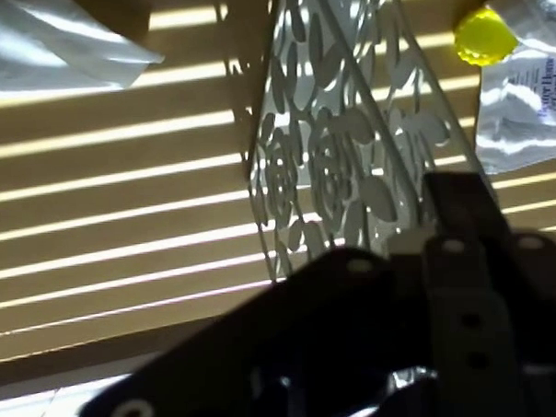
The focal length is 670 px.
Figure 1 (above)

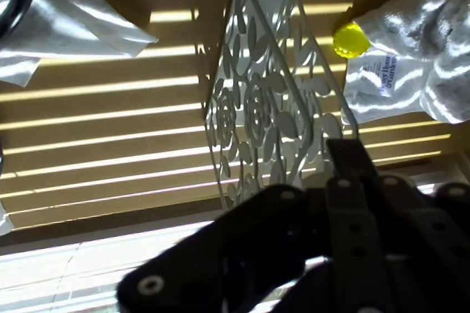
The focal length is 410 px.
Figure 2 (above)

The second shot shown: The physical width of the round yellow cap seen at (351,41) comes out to 1.1 inches.
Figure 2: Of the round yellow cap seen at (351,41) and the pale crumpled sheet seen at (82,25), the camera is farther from the round yellow cap.
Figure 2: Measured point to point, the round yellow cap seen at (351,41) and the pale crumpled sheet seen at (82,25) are 8.1 inches apart.
